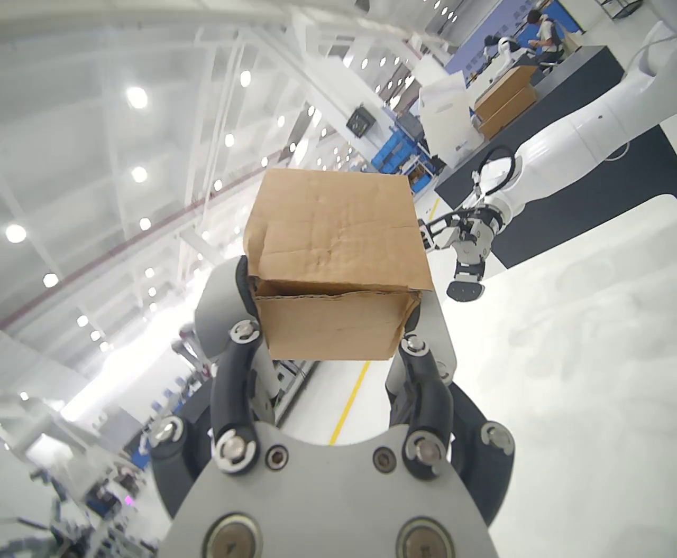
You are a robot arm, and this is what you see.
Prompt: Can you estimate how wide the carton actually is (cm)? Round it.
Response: Maybe 7 cm.

